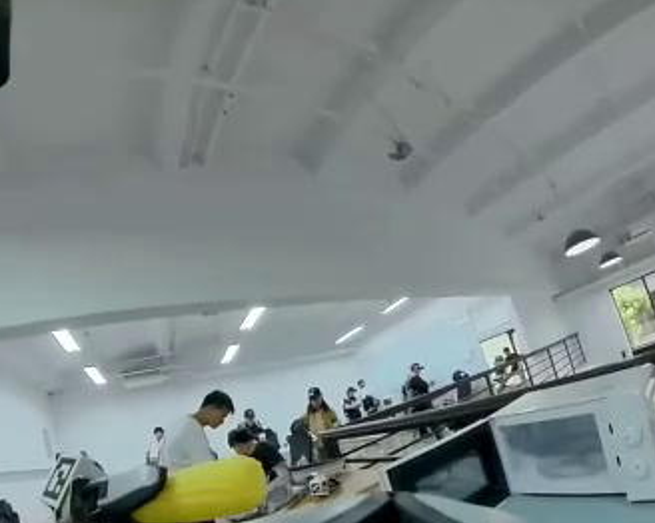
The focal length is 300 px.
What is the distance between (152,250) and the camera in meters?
2.213

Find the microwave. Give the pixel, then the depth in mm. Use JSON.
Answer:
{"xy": [572, 436], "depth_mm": 460}

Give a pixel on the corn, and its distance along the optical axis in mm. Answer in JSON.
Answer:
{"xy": [200, 492], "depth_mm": 203}

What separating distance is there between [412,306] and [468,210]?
77.45 inches

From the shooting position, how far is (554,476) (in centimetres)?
48.0

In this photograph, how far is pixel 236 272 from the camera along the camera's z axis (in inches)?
95.66

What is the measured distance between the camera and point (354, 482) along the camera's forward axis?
128.9 centimetres

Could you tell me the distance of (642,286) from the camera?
4.096m

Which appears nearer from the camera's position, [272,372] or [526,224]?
[526,224]

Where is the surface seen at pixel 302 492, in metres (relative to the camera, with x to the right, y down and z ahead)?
(-0.183, 1.147, 1.271)

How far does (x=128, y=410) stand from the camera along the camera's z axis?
4893 mm

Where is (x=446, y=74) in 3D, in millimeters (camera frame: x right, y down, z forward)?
(1003, -1801, 2593)

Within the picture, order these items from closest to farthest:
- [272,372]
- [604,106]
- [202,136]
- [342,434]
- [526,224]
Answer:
[342,434], [202,136], [604,106], [526,224], [272,372]

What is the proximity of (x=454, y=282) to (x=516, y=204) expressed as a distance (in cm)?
188.9

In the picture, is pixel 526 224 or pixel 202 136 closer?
pixel 202 136

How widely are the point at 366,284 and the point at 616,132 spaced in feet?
13.276

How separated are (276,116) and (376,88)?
0.860 meters

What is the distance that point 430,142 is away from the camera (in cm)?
336.6

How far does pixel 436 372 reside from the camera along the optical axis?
15.536ft
